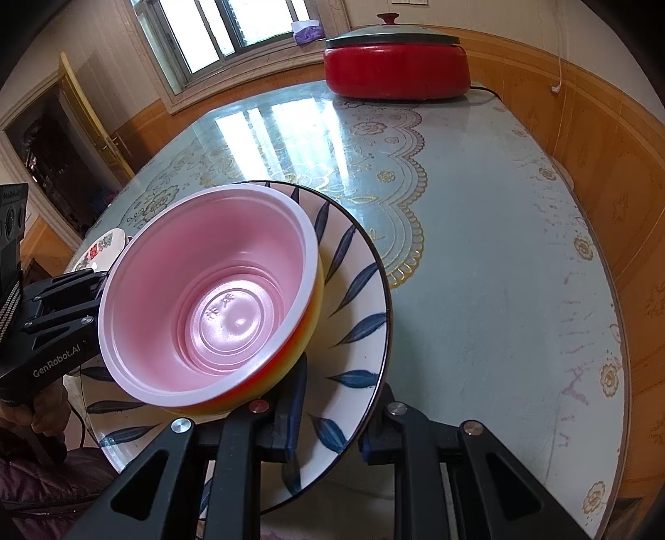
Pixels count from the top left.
<question>Estimate depth: the spot at pixel (200, 343).
a: 4.0 centimetres b: 8.7 centimetres c: 5.9 centimetres d: 12.8 centimetres</question>
<answer>d</answer>
<question>How far is the spot at pixel (126, 297) from me, looking through this camera?
a: 11.0 centimetres b: 7.1 centimetres c: 4.6 centimetres d: 3.0 centimetres</question>
<answer>a</answer>
<question>I'm wondering how far the spot at pixel (337, 158) is from the spot at pixel (149, 292).
a: 44.5 centimetres b: 26.1 centimetres c: 15.3 centimetres</question>
<answer>b</answer>
<question>Work out how far the spot at pixel (149, 292) is from the camera's viewpoint.
a: 12.4 centimetres b: 3.9 centimetres c: 22.1 centimetres d: 6.9 centimetres</question>
<answer>a</answer>
<question>Which is the more faraway one, the spot at pixel (126, 342) or the spot at pixel (337, 158)?
a: the spot at pixel (337, 158) b: the spot at pixel (126, 342)</question>
<answer>a</answer>
<question>Please report the distance between the lens and the spot at pixel (378, 263).
a: 20.6 centimetres b: 10.5 centimetres</question>
<answer>b</answer>
